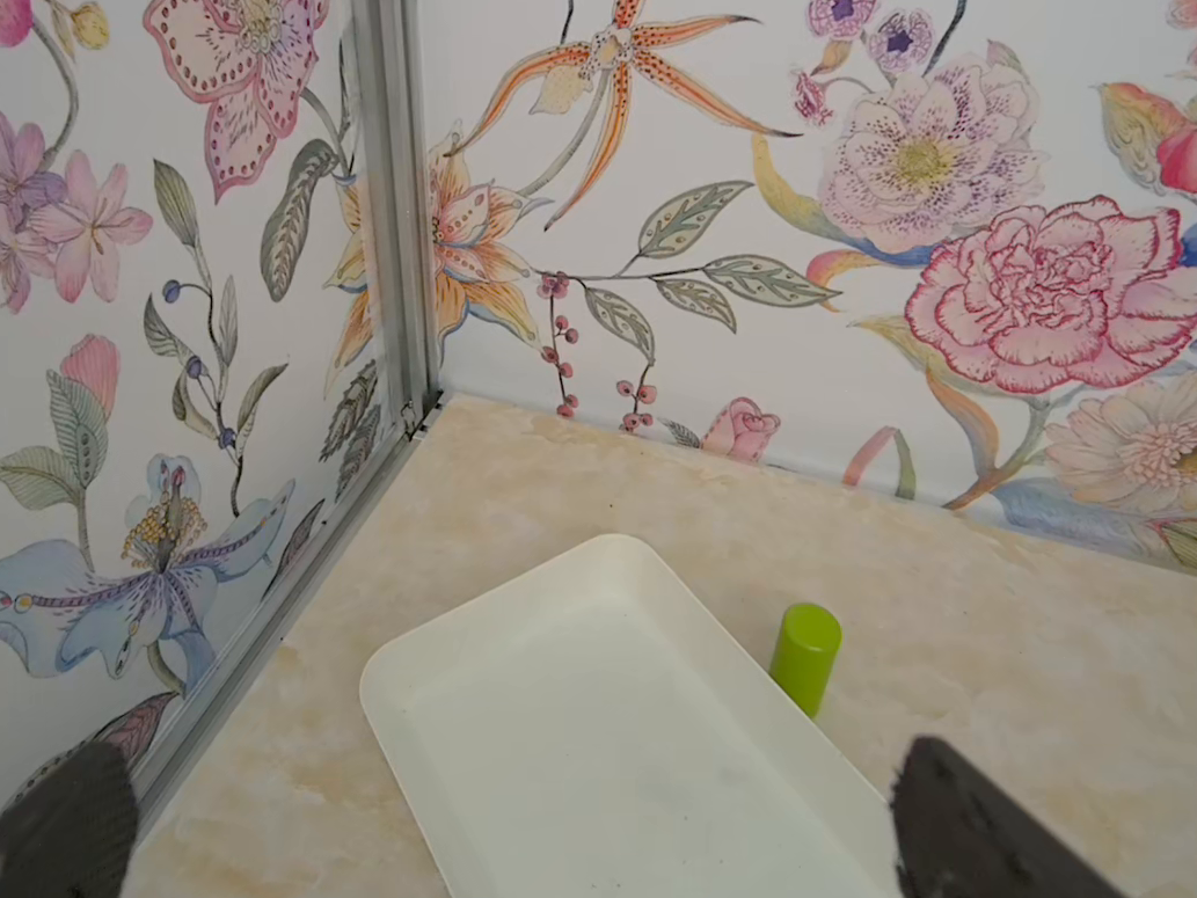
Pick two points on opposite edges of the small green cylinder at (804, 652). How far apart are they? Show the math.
Real size: about 4.7 cm
Edge pixels: (791, 696), (819, 607)
Size in the image = sqrt((819 - 791)^2 + (696 - 607)^2) = 93 px
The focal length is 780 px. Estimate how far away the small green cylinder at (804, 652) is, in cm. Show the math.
Distance = focal length * real size / size in the image = 780 * 4.7 / 93 = 39.4 cm
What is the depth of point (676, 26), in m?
0.490
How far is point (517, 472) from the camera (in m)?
0.586
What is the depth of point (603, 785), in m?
0.399
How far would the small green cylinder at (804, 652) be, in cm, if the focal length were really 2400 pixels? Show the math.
Distance = focal length * real size / size in the image = 2400 * 4.7 / 93 = 121.3 cm
